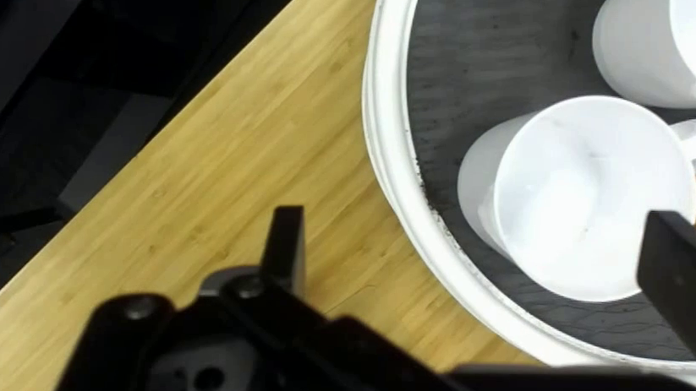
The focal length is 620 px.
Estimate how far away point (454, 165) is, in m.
0.301
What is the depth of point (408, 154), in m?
0.295
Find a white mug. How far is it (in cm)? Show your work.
Position in the image: (577, 166)
Edges: (563, 295), (604, 96)
Apparent size = √((604 - 563)² + (295 - 96)²) = 203 px
Actual size ≈ 7.2 cm
Distance from the camera = focal length · actual size / apparent size = 620 · 7.2 / 203 = 22.0 cm
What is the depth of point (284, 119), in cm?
47.3
